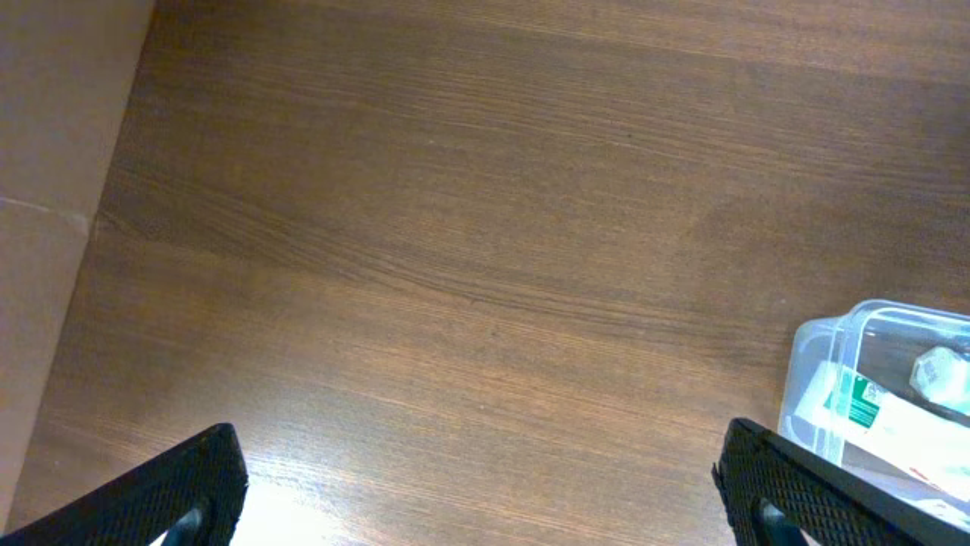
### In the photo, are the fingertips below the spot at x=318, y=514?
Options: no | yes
no

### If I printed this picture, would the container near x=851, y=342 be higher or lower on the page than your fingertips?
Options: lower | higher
higher

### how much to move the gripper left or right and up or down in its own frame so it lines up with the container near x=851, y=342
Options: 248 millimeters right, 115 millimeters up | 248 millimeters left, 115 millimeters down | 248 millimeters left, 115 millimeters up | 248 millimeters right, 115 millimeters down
248 millimeters right, 115 millimeters down

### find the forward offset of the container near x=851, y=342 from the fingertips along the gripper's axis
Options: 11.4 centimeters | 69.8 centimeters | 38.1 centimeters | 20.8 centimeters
20.8 centimeters

